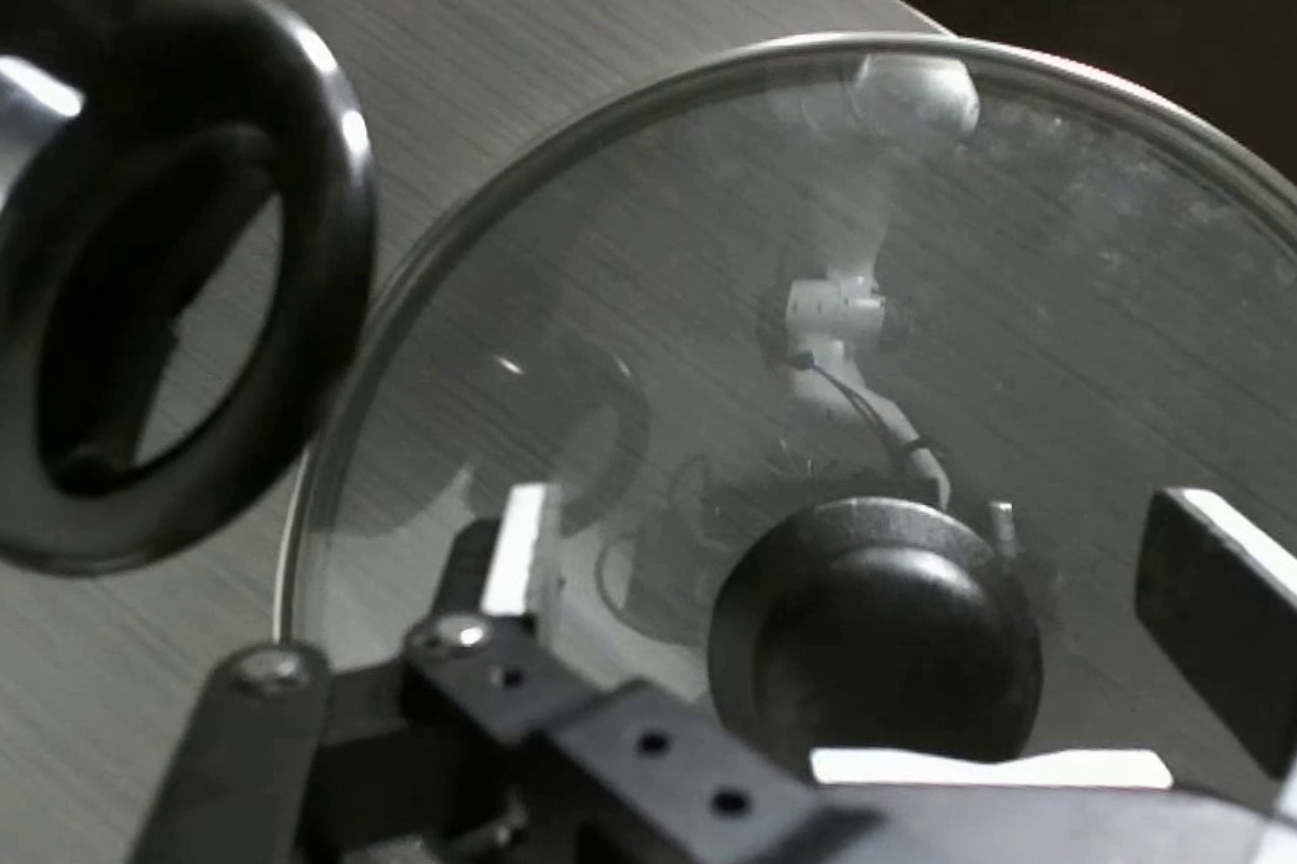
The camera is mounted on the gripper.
the pot handle at <216, 122> estimated length = 7.8 centimeters
viewer distance to the pot handle at <216, 122> = 13.6 centimeters
